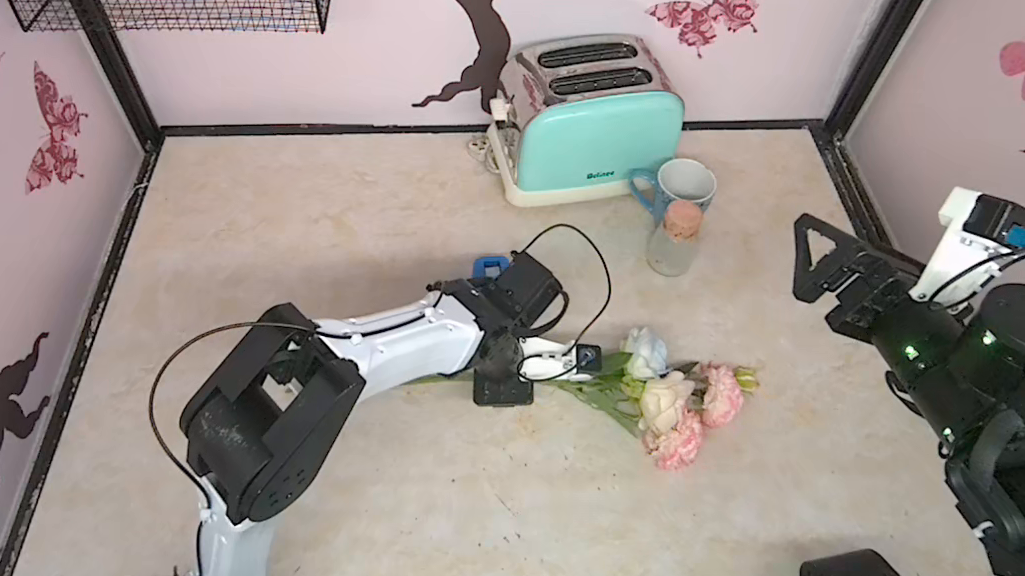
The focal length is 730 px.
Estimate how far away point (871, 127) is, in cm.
121.0
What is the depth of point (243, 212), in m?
1.123
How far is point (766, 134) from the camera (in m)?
1.237
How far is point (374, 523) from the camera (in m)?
0.840
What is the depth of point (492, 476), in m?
0.868
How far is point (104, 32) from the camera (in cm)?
107.4
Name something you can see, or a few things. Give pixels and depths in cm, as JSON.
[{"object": "mint green toaster", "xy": [574, 116], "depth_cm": 100.6}, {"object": "glass jar pink lid", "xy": [669, 252], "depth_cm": 103.6}, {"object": "blue floral mug", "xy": [680, 177], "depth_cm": 104.8}]
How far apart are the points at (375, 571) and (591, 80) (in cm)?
69.8
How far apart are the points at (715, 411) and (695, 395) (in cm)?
3.4
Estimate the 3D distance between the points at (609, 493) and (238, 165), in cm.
75.4
